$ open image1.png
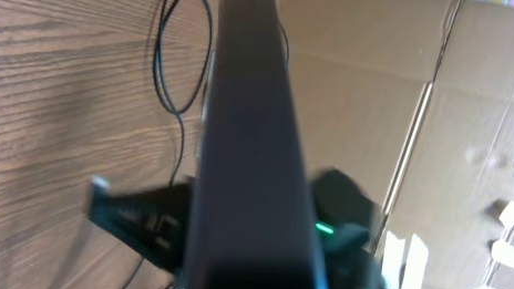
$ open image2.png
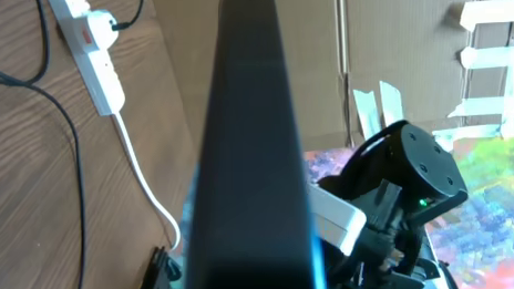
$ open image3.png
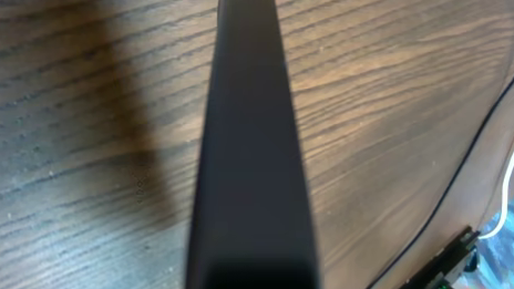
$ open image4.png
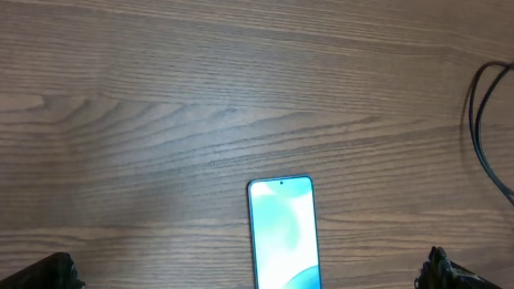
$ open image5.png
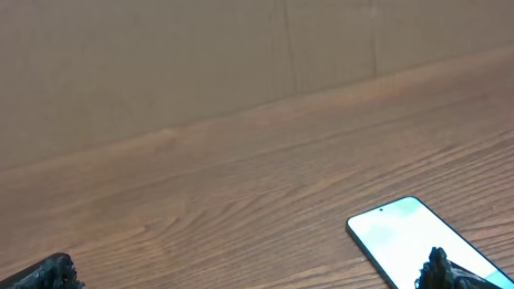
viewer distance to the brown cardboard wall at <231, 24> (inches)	22.5
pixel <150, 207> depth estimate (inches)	17.0
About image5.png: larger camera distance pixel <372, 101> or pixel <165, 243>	pixel <372, 101>
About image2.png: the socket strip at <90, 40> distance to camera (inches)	19.1
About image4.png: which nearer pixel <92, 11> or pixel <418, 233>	pixel <92, 11>
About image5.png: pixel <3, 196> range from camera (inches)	20.7
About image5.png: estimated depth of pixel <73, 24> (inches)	20.9
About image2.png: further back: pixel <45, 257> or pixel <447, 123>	pixel <447, 123>
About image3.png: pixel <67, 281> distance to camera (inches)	6.0
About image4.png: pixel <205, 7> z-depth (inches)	15.4
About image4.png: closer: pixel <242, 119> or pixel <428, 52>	pixel <242, 119>
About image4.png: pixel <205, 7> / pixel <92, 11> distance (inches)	4.5
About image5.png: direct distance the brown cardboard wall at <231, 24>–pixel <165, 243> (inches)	14.2
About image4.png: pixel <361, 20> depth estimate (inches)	17.9
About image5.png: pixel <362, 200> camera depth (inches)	14.6
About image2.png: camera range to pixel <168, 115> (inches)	33.9
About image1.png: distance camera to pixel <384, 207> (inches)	40.2
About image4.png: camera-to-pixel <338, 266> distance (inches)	16.6
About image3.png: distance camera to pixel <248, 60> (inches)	2.7
